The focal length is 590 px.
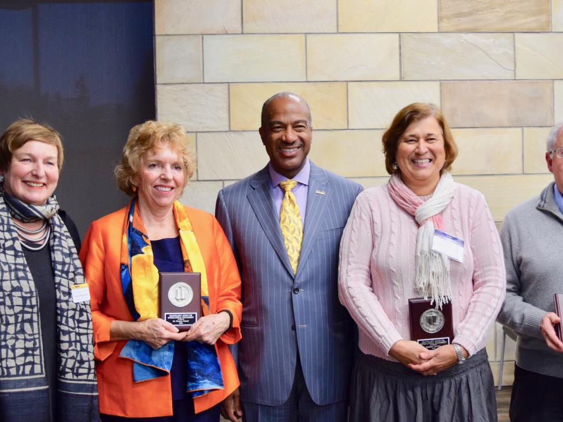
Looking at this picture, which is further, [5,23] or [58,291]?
[5,23]

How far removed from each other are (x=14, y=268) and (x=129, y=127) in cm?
316

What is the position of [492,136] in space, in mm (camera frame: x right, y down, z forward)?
(1642, -576, 4570)

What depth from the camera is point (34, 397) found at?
2108 mm

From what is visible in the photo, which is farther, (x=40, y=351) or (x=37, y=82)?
(x=37, y=82)

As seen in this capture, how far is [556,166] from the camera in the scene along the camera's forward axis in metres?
2.55

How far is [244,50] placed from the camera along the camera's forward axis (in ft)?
14.5

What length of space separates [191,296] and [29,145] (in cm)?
81

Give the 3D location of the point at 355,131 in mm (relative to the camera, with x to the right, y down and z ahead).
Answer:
(563, -608, 4521)

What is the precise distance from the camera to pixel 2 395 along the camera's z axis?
2.06 metres

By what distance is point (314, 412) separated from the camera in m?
2.51

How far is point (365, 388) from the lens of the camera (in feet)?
7.79

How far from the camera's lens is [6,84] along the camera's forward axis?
5130 mm

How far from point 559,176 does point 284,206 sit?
1195 mm

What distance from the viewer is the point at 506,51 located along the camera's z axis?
4541mm

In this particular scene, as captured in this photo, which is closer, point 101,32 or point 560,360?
point 560,360

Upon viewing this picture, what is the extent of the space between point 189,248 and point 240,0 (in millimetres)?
2678

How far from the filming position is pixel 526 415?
2.51 metres

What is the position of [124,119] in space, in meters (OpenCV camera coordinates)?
(-1.35, -0.79, 5.12)

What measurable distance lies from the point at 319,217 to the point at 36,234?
1131 millimetres

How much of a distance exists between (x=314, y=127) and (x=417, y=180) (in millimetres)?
2192
